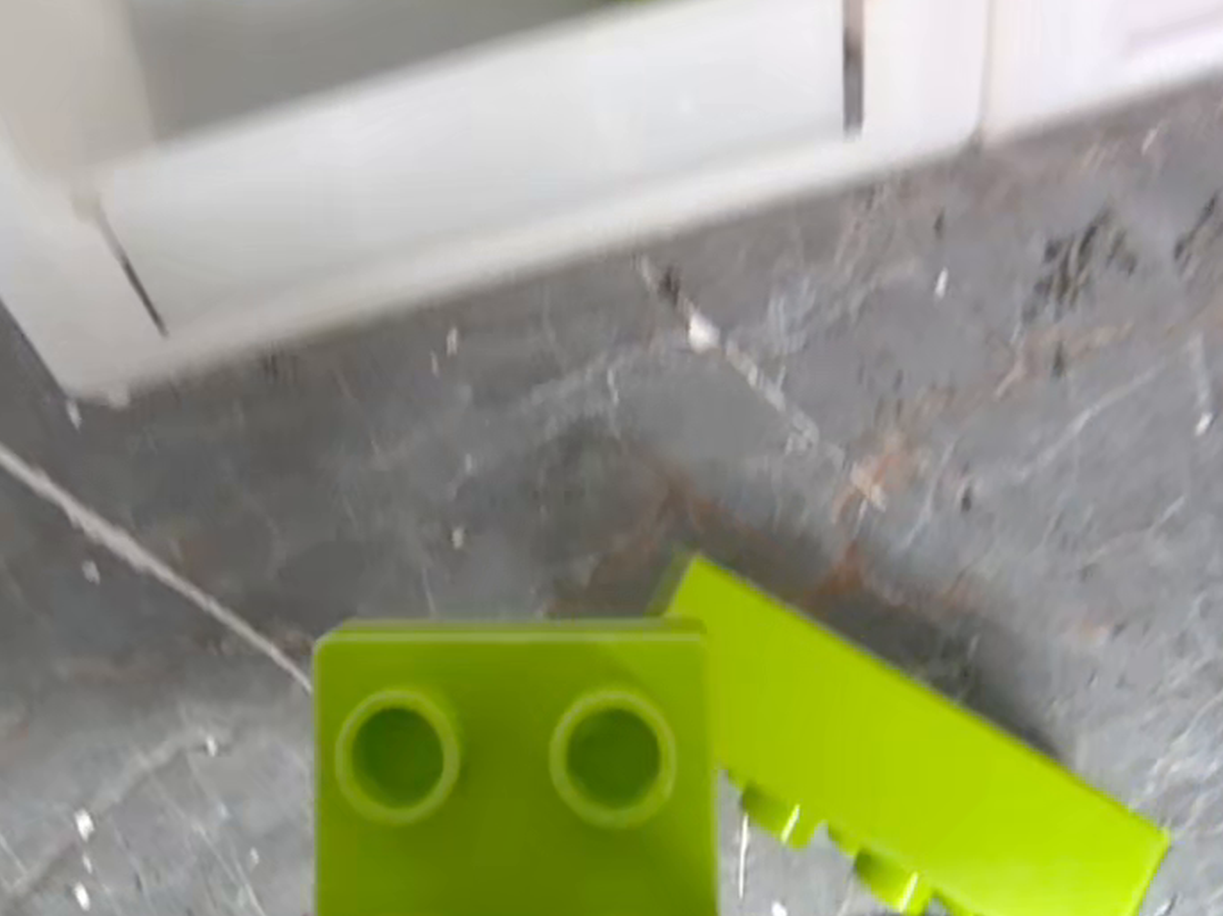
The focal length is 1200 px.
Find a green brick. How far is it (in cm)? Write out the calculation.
Location: (963, 824)
Endpoints: (845, 850), (940, 696)
Apparent size = √((940 − 845)² + (850 − 696)²) = 181 px
Actual size ≈ 2.1 cm
Depth = focal length × actual size ÷ apparent size = 1200 × 2.1 ÷ 181 = 13.9 cm
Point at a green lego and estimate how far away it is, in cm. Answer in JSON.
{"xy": [511, 749], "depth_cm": 8.9}
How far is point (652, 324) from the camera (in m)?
0.181
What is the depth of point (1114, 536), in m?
0.175
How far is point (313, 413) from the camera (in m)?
0.183
